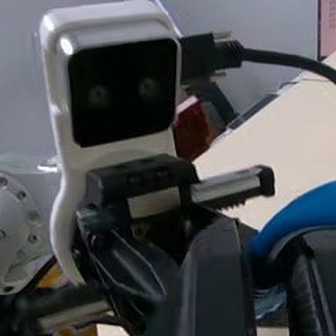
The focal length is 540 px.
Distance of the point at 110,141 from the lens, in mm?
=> Approximately 194 millimetres.
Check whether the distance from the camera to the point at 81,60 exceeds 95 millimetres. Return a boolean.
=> true
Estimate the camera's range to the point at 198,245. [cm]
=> 8.1 centimetres.
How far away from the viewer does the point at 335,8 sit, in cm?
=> That's 108.4 centimetres.
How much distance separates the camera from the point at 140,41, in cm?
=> 17.7 centimetres from the camera.
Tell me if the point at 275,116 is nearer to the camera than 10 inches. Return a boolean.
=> false
